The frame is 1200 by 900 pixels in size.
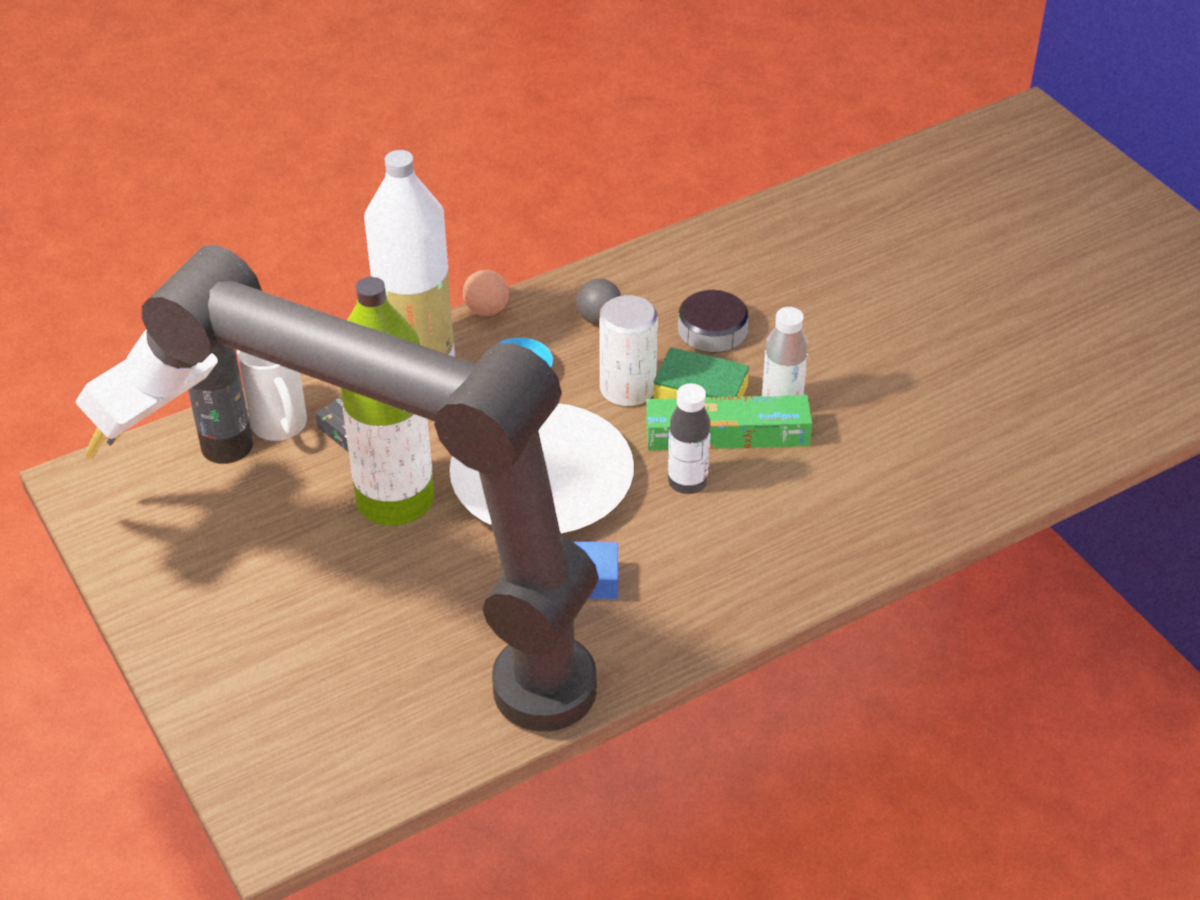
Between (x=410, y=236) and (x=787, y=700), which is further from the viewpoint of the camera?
(x=787, y=700)

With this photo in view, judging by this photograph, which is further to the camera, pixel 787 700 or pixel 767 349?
pixel 787 700

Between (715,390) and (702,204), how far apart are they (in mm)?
1521

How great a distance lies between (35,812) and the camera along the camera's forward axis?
2.731 metres

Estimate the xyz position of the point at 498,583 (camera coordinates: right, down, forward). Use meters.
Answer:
(-0.097, 0.128, 1.841)

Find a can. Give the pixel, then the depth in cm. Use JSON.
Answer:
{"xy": [713, 321], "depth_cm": 232.0}

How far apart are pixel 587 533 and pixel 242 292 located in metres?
0.501

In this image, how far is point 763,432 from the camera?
2.199m

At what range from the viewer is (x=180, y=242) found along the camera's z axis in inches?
142.80

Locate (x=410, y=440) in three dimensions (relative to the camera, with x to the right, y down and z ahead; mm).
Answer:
(-202, -10, 2054)

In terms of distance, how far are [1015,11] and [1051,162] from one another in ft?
5.574

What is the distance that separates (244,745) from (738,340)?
0.787 m

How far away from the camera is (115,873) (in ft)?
8.727

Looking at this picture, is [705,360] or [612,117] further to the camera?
[612,117]

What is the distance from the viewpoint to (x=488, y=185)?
3747 millimetres

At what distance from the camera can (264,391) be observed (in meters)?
2.173

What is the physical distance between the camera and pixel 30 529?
10.214 feet

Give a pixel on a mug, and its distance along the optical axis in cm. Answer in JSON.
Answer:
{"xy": [272, 398], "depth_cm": 218.1}

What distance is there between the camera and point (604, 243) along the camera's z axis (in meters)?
3.621
